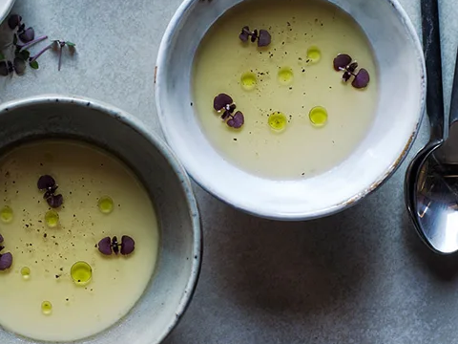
### Let me know the depth of the white glazed ceramic bowl at column 387, row 79.
(1) 88.5 in
(2) 29.0 in
(3) 50.7 in
(4) 16.6 in
2

